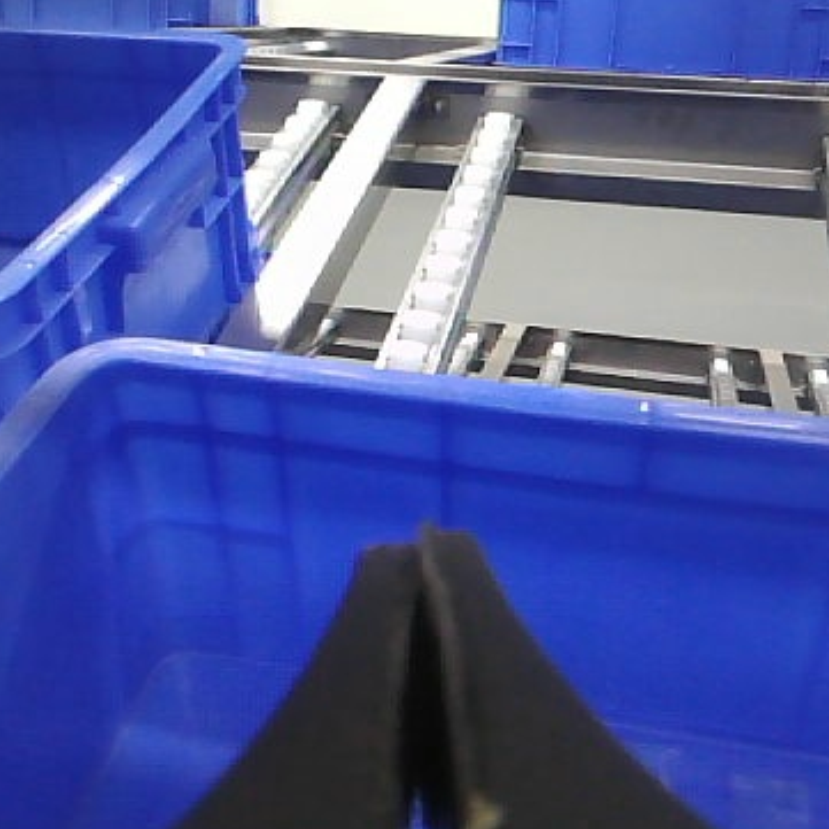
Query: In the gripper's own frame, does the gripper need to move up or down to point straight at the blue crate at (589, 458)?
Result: down
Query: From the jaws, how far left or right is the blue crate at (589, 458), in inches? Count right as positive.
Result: 2.5
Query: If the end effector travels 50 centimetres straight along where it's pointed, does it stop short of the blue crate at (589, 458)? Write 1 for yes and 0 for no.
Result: 0
